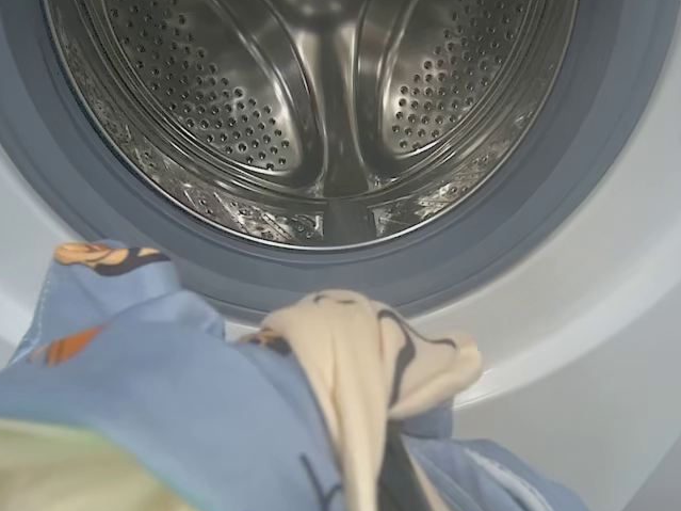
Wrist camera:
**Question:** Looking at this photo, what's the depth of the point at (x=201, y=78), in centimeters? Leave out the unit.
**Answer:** 52.8

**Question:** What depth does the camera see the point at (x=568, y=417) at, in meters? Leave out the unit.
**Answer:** 0.356

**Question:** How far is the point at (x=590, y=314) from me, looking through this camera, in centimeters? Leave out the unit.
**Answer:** 31.4

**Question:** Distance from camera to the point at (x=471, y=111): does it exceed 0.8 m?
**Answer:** No

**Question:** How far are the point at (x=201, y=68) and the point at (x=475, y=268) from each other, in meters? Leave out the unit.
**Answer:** 0.363

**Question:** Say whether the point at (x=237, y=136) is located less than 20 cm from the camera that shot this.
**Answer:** No

